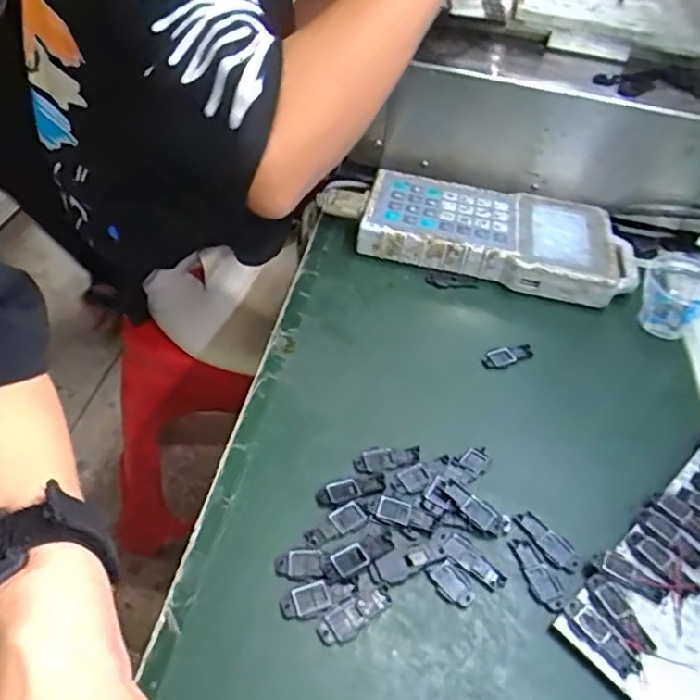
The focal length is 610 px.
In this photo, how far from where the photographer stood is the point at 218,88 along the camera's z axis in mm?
382

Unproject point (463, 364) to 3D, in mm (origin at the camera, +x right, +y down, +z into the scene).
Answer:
(79, 10, 426)

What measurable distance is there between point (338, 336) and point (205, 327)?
333 mm

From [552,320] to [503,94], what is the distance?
19.5cm

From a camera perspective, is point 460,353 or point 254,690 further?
point 460,353

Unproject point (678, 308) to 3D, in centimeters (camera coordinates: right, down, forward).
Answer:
(24.3, -3.0, 45.3)

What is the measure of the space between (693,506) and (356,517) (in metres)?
0.194

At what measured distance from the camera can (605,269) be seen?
1.553 ft

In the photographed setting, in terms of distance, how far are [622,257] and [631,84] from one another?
0.471 feet

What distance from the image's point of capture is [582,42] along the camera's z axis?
0.520 metres

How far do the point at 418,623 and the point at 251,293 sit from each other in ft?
1.451

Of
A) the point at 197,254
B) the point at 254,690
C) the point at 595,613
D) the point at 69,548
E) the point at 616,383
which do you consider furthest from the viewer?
the point at 197,254

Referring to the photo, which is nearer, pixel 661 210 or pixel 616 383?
pixel 616 383

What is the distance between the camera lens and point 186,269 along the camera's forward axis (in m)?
0.682

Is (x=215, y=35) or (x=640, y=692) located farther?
(x=215, y=35)

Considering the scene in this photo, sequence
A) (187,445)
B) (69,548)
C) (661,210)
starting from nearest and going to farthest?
(69,548) → (661,210) → (187,445)

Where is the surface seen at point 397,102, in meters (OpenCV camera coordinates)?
(0.051, -0.263, 0.651)

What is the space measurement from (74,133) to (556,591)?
0.616m

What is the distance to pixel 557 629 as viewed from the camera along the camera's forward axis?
304mm

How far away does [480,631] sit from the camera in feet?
0.998

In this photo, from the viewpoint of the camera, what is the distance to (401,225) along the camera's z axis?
48.4 cm

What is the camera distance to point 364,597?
1.011ft

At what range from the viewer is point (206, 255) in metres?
0.658
